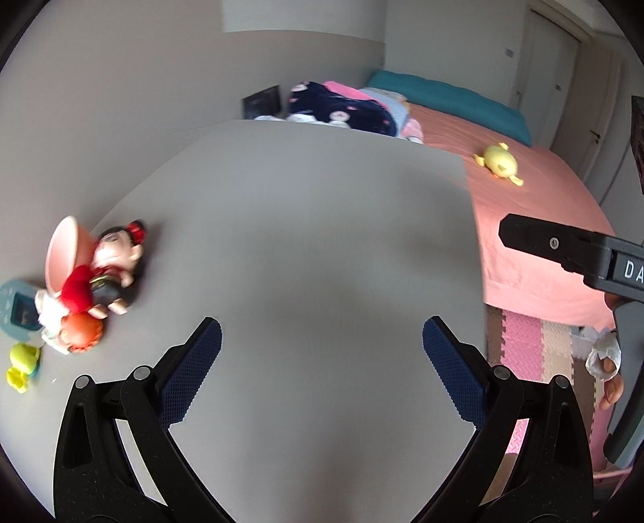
Checking: how far is the spot at x=401, y=392 from my camera right now? Use centimeters. -> 14.7 cm
Depth order question: does the spot at x=257, y=233 come after the spot at x=149, y=111 going away from the camera? Reply YES or NO. -> NO
The spot at x=268, y=449 and the spot at x=280, y=285: how much farther off is the second one? Use centimeters. -> 8.2 cm
Please compare the spot at x=284, y=339 and the spot at x=514, y=179 and say which is nearer to the camera. -> the spot at x=284, y=339
how far the spot at x=149, y=111 from the spot at x=257, y=233
Use centimeters. -> 30.9 cm
